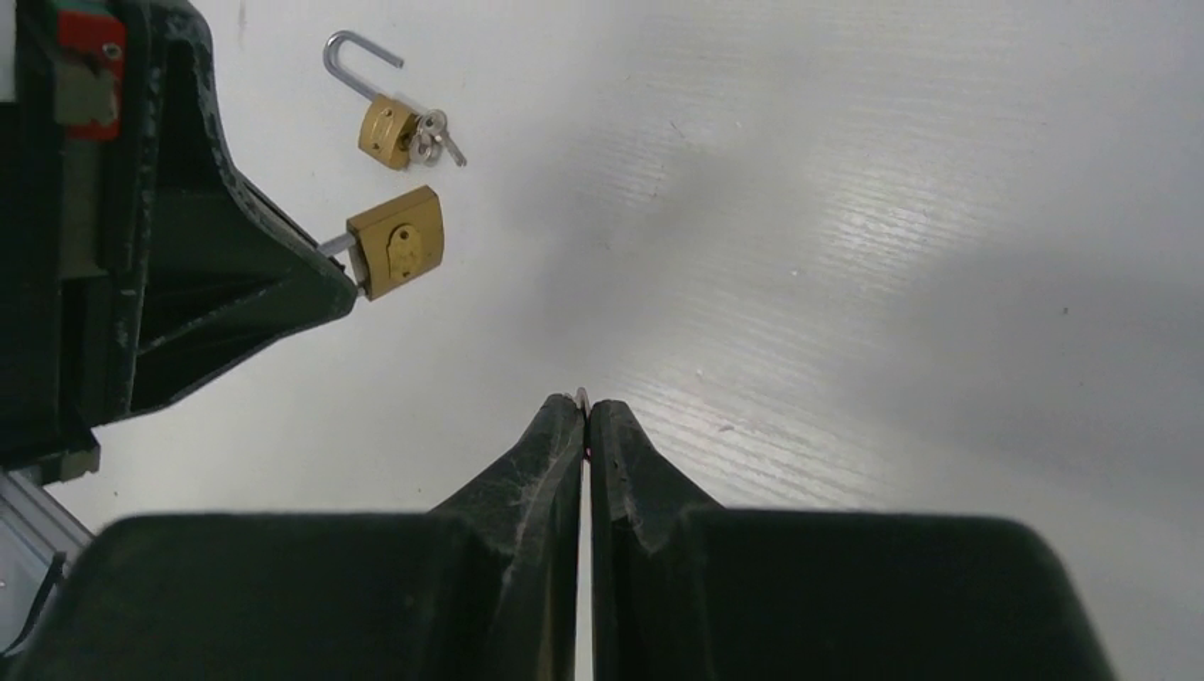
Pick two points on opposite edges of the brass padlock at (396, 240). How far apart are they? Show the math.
Physical size ≈ 3.5 cm
Edge pixels: (352, 264), (442, 216)
Size in pixels = √((442 - 352)² + (264 - 216)²) = 102 px
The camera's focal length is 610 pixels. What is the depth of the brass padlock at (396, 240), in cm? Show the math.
Distance = focal length × physical size / size in pixels = 610 × 3.5 / 102 = 20.9 cm
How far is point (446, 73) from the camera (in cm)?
29.3
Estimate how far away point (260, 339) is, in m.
0.179
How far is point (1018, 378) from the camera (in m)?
0.195
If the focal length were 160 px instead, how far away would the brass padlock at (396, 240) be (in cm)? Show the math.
Distance = focal length × physical size / size in pixels = 160 × 3.5 / 102 = 5.5 cm
